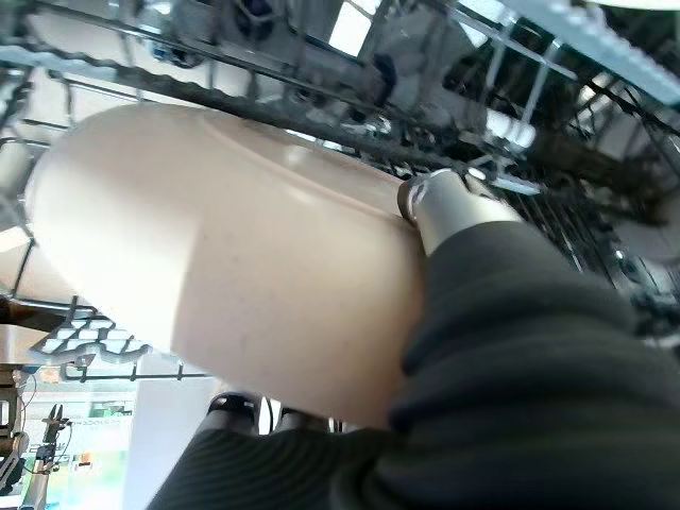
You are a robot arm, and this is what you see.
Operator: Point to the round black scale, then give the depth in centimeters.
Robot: I don't see any round black scale in this image.
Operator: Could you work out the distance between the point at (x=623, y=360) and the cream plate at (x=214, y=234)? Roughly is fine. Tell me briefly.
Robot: The 3D distance between the point at (x=623, y=360) and the cream plate at (x=214, y=234) comes to 8 centimeters.
